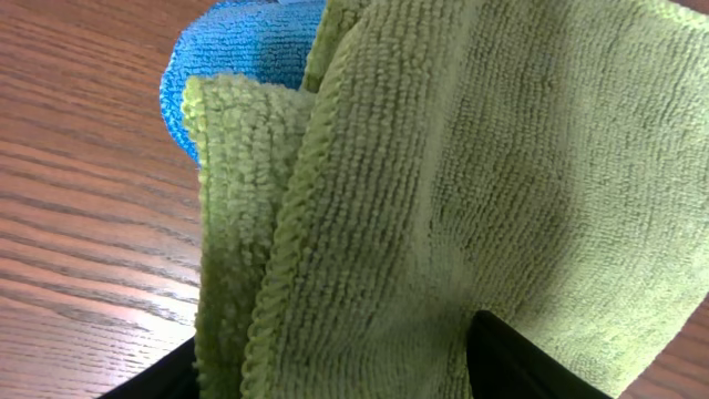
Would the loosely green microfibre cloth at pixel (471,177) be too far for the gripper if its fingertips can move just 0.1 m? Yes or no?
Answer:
no
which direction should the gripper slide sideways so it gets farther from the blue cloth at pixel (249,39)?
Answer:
right
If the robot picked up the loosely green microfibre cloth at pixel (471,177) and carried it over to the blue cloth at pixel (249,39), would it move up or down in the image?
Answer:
up
